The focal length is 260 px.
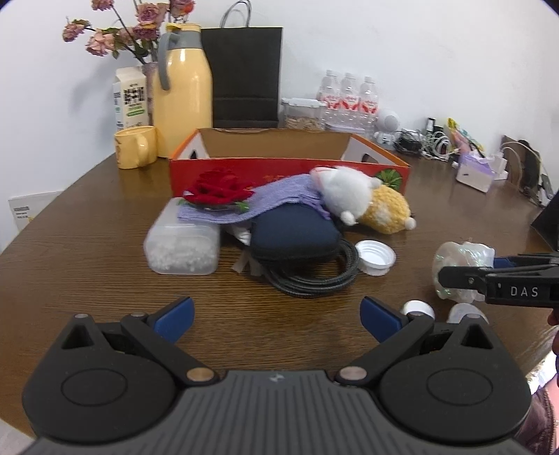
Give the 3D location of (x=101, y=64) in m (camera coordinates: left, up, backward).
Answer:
(0.572, 0.548, -0.560)

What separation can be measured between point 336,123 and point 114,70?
0.729 m

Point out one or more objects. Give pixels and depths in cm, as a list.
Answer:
- red fabric rose (218, 187): 22.0 cm
- lilac knitted cloth (273, 197): 24.1 cm

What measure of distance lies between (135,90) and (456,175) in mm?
885

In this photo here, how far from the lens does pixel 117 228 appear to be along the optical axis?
28.4cm

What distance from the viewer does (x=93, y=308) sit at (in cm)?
17.7

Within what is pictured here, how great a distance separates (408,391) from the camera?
4.8cm

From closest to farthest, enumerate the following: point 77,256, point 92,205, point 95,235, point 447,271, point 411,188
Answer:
point 447,271 → point 77,256 → point 95,235 → point 92,205 → point 411,188

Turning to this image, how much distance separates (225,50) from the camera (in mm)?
540

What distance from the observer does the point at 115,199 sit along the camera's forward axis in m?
0.354

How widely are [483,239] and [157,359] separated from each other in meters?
0.430

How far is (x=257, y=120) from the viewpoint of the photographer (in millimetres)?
641

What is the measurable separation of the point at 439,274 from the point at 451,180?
1.641ft

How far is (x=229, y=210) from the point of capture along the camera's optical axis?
0.770 feet

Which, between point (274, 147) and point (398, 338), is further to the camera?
point (274, 147)

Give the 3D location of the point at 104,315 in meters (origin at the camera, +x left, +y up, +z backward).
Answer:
(0.144, -0.067, -0.174)

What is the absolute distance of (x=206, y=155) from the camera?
0.496 metres

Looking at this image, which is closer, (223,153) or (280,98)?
(223,153)
